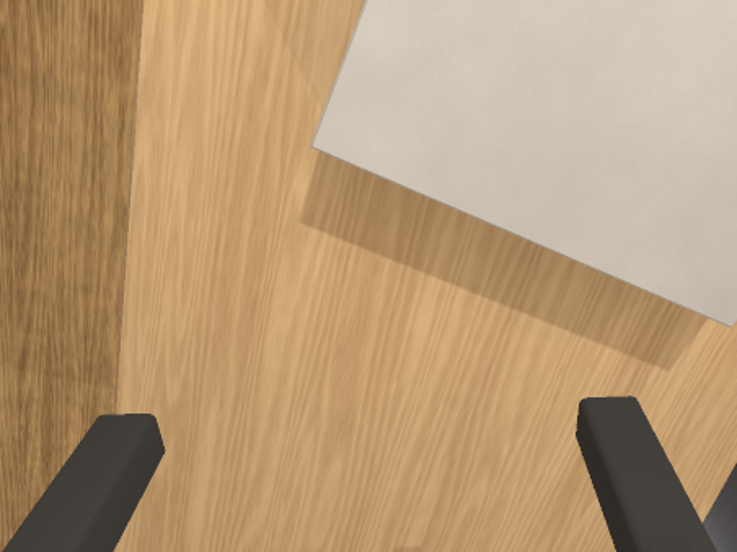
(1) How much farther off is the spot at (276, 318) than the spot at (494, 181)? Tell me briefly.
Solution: Just about 79 mm.
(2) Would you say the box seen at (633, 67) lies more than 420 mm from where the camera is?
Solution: No
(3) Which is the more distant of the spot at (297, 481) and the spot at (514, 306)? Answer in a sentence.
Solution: The spot at (297, 481), it's more distant.
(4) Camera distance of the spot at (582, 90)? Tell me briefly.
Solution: Maybe 178 mm.
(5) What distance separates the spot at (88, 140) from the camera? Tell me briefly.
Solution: Roughly 1186 mm.
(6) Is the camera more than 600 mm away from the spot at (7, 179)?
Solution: Yes
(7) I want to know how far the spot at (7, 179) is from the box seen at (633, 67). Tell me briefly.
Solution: Approximately 1318 mm.
